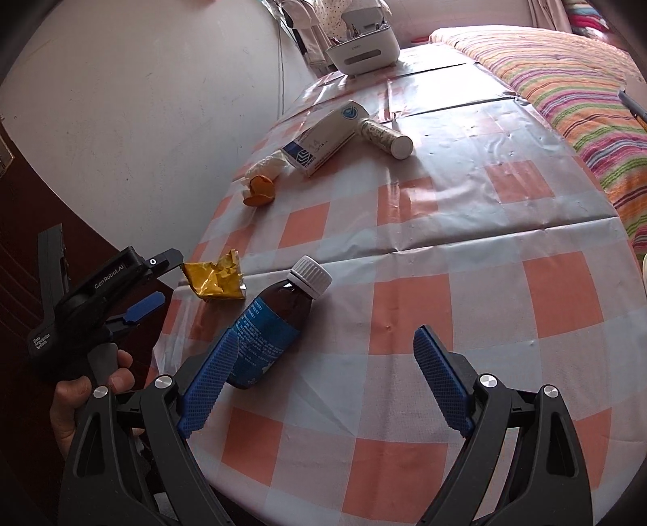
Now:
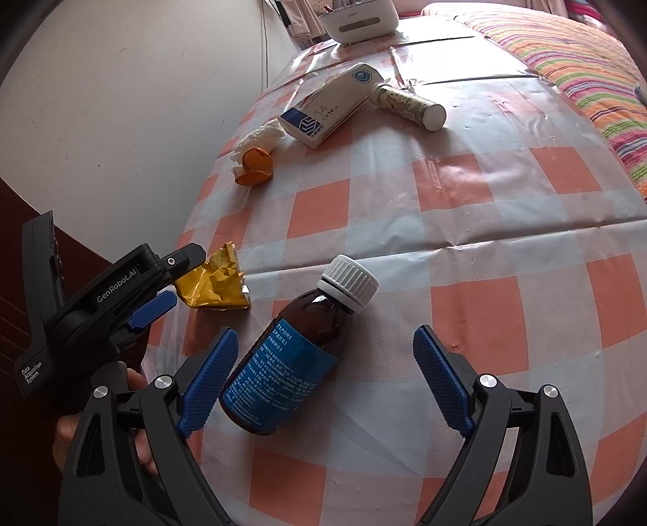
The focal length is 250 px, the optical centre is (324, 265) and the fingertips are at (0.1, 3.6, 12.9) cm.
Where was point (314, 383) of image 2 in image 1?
[278, 347]
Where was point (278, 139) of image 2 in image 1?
[281, 168]
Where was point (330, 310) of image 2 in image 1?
[293, 294]
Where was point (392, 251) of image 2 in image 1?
[351, 256]
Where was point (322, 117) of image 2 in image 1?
[314, 150]
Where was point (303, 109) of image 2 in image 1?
[300, 143]
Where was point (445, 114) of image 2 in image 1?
[412, 144]
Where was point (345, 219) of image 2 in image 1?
[321, 233]
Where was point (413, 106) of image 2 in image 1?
[384, 139]
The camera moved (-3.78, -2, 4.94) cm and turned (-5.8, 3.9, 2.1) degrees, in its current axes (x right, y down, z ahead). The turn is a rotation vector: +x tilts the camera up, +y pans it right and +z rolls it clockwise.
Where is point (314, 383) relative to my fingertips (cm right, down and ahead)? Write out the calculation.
Match in image 1: (278, 347)
Lens distortion: small
With the camera's turn undone = (278, 347) rotated by (5.8, -3.9, -2.1) degrees = (264, 323)
Shift in y = 323 − 383 = -60 px
Pixels from centre = 323 − 265 = 58 px
Depth = (focal length × move down − pixels from centre × move ahead) ÷ shift = (250 × (-2) − 58 × 4.94) ÷ (-60) = (-500 − 286.52) ÷ (-60) = -786.52 ÷ (-60) = 13.1 cm
Right of the camera ≈ -0.6 cm
Down from the camera ≈ 6.7 cm
Offset = (right, down, depth) − fingertips = (-0.6, 6.7, 13.1) − (0.1, 3.6, 12.9) = (-0.7, 3.1, 0.2) cm
If I closed now, would that point be between the fingertips? no
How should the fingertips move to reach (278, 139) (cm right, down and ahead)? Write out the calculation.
Match in image 1: (281, 168)
Lens distortion: too large to triangulate
Depth by eye ≈ 29.3 cm
Right of the camera ≈ -6.1 cm
Down from the camera ≈ -16.4 cm
Offset = (right, down, depth) − fingertips = (-6.1, -16.4, 29.3) − (0.1, 3.6, 12.9) = (-6.2, -20.0, 16.4) cm
If I closed now, would that point be between the fingertips? no
